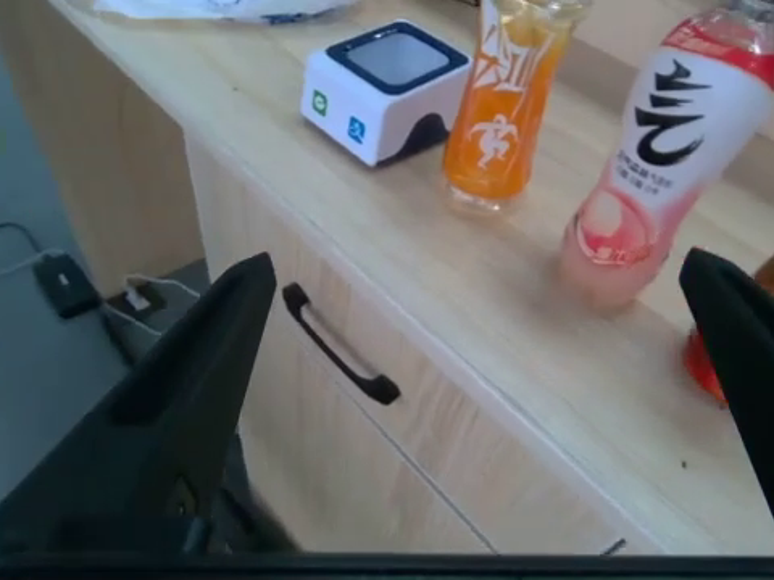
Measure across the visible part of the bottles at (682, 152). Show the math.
Actual span ≈ 6.0 cm
Edges: (624, 112), (718, 178)
Apparent span = sqrt((718 - 624)^2 + (178 - 112)^2) = 115 px
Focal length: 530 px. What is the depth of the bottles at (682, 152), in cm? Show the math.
Distance = focal length * actual span / apparent span = 530 * 6.0 / 115 = 27.7 cm
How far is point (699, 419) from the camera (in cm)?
31.3
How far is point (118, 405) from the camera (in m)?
0.080
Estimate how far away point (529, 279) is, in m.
0.363
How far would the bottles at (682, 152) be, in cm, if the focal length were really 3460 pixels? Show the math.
Distance = focal length * actual span / apparent span = 3460 * 6.0 / 115 = 180.5 cm
